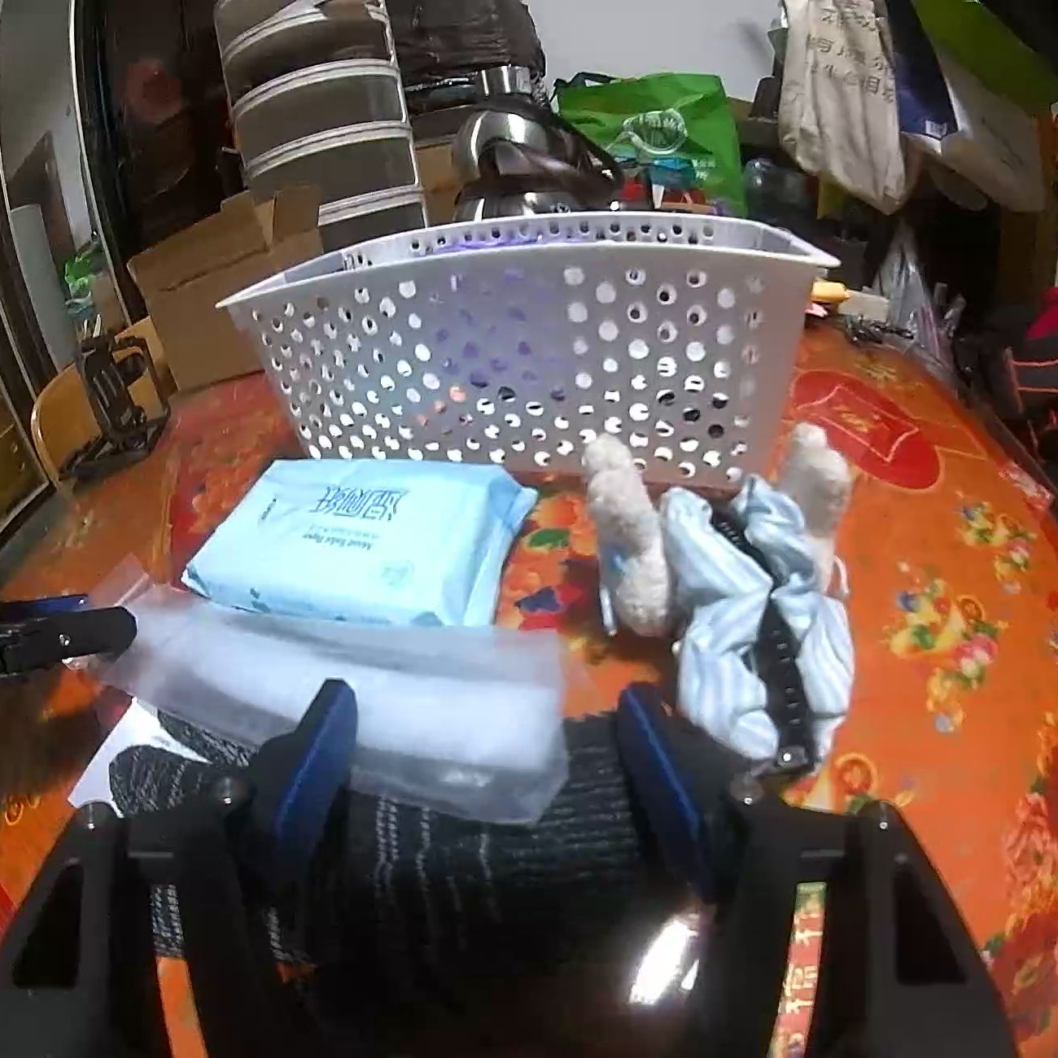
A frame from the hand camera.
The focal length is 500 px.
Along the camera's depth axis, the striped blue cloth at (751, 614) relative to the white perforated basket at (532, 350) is closer.
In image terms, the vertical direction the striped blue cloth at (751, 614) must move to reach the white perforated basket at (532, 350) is up.
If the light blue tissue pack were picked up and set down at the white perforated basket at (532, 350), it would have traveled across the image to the right.
